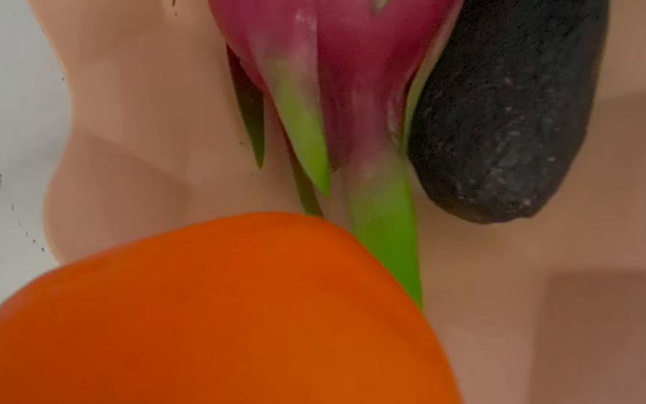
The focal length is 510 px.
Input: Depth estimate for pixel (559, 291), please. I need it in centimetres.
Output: Maybe 18.6 centimetres.
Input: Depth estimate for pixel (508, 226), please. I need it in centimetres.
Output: Maybe 20.0 centimetres.
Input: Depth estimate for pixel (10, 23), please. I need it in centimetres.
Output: Maybe 23.4 centimetres.
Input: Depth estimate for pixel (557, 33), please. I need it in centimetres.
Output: Maybe 16.3 centimetres.
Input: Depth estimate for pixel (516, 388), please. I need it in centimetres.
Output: Maybe 17.2 centimetres.
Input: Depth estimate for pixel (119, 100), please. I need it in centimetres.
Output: Maybe 18.2 centimetres.
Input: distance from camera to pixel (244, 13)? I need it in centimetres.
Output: I'd say 14.0 centimetres.
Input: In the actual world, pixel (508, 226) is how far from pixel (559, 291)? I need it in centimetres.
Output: Approximately 2.5 centimetres.
